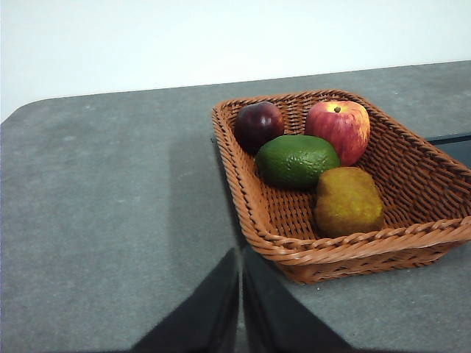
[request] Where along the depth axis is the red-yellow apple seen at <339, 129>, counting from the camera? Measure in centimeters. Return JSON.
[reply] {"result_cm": 34.6}
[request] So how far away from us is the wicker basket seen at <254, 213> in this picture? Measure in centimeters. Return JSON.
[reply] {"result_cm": 23.2}
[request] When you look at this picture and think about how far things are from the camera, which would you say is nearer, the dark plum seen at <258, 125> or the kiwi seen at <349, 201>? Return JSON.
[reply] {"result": "kiwi"}
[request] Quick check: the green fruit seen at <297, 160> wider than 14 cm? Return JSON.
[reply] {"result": false}
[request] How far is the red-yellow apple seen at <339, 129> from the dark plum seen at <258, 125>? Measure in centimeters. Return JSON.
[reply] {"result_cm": 9.0}
